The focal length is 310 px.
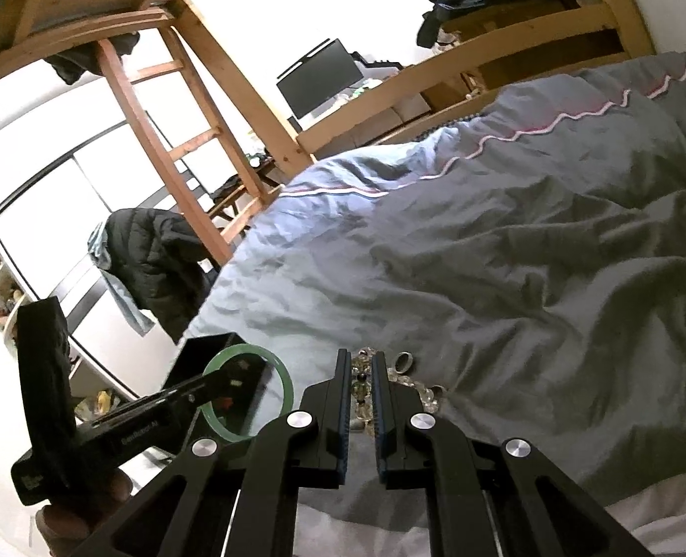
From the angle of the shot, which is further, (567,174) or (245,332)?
(245,332)

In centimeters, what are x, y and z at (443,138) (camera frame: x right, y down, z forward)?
(18.5, -26.5, 51.2)

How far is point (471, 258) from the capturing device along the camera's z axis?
0.255m

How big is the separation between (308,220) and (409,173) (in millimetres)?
204

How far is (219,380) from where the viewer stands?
20.2cm

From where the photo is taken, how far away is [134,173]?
201.8cm

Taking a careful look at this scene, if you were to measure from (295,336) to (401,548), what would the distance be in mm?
276

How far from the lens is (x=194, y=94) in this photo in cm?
73.6

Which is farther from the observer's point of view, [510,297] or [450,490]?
[510,297]

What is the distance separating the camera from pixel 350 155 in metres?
0.607

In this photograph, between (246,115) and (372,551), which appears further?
(246,115)

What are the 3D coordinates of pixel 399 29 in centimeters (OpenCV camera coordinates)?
(31.0, -152.1, 138.5)

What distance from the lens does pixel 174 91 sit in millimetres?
2123

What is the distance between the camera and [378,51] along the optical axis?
5.026ft

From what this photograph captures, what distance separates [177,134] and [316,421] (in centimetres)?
302.7

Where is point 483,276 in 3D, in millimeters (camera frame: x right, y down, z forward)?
(119, -2, 243)

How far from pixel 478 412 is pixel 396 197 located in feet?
1.223

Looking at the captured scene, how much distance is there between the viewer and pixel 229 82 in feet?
2.394

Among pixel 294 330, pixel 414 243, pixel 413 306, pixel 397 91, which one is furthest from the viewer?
pixel 397 91

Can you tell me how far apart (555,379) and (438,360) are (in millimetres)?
96

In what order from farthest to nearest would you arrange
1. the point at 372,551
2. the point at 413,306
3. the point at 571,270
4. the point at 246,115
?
the point at 246,115, the point at 413,306, the point at 571,270, the point at 372,551

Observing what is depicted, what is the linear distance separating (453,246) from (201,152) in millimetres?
2740

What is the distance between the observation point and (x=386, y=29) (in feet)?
4.626
